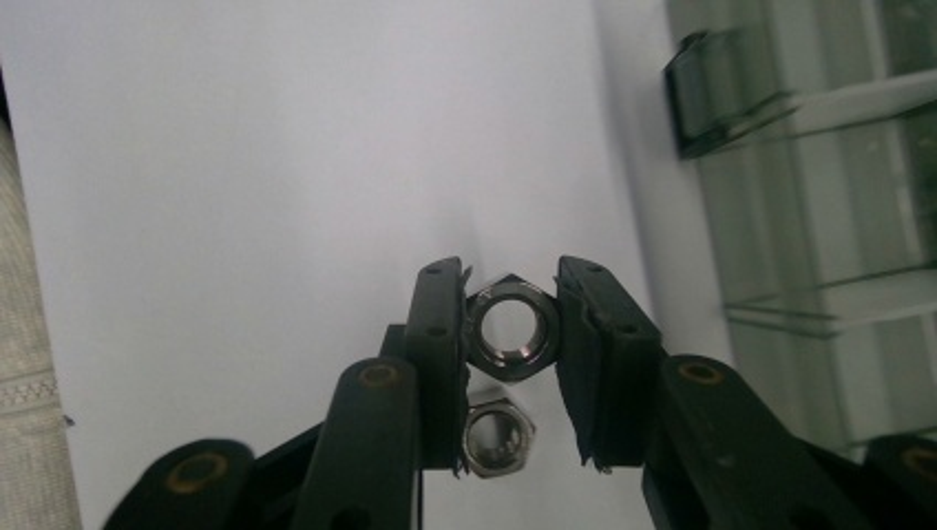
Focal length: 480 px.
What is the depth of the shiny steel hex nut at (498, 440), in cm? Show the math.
Real span ≈ 2.0 cm
Opposite edges: (489, 400), (507, 473)
Apparent span = √((507 − 489)² + (473 − 400)²) = 75 px
Distance = focal length × real span ÷ apparent span = 480 × 2.0 ÷ 75 = 12.8 cm
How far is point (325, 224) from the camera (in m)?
0.140
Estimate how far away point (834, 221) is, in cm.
14.3
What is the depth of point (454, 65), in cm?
14.1
